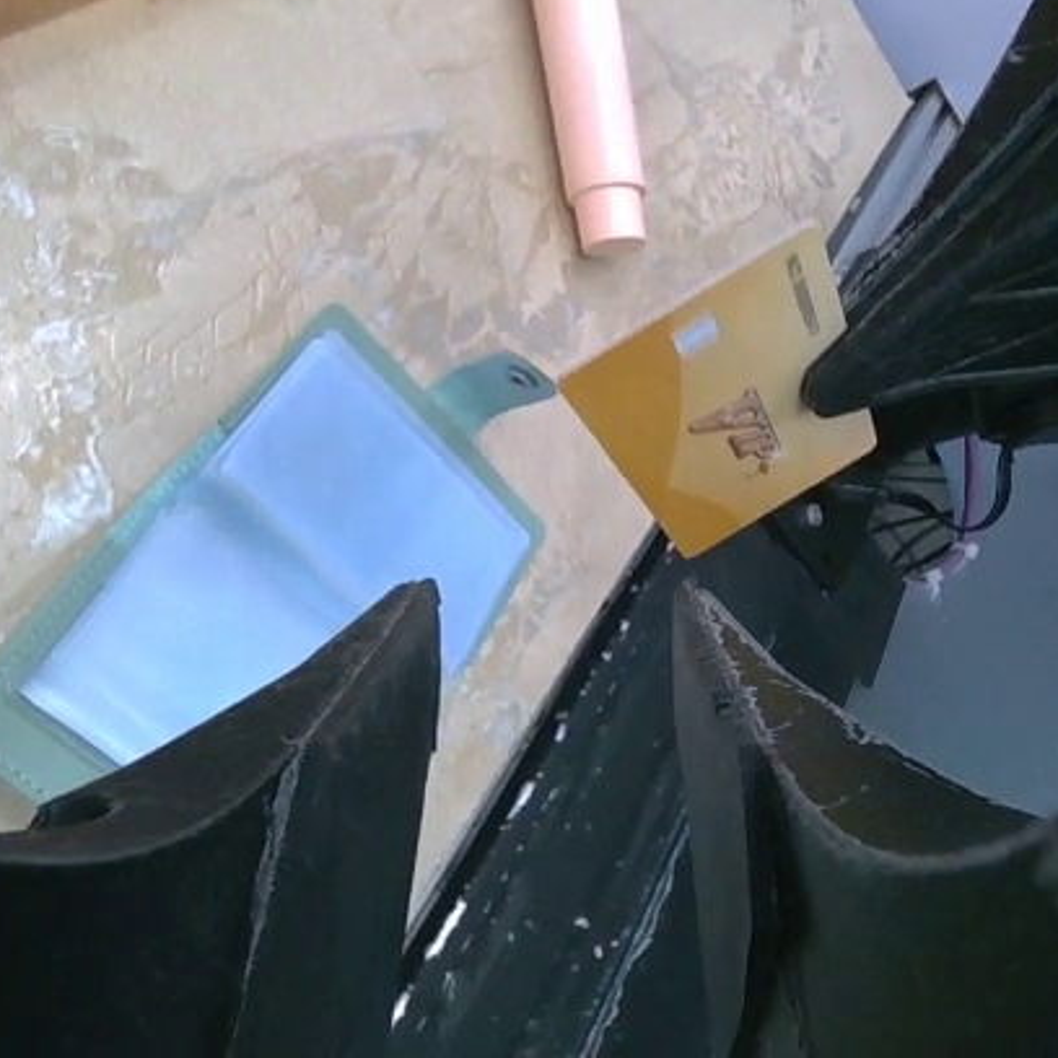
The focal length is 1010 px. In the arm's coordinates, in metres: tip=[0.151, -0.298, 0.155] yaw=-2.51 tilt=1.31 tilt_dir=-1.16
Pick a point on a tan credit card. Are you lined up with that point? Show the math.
Tan credit card: at (691, 403)
Where the gripper would land if it went straight down: (189, 709)
Error right in the image ≈ 0.043 m
Error up in the image ≈ 0.050 m
Image right, in the arm's axes = (cos(yaw), sin(yaw)) = (cos(-2.51), sin(-2.51)) = (-0.807, -0.590)
Image up, in the arm's axes = (-sin(yaw), cos(yaw)) = (0.590, -0.807)
Move = error right × image right + error up × image up = 0.043 × (-0.807, -0.590) + 0.050 × (0.590, -0.807) = (-0.005, -0.066) m
New position = tip + move = (0.151, -0.298) + (-0.005, -0.066) = (0.146, -0.364) m
Distance to move = √((-0.005)² + (-0.066)²) = 0.066 m
Lined up (within 0.02 m)? 0.066 ≥ 0.02, so no
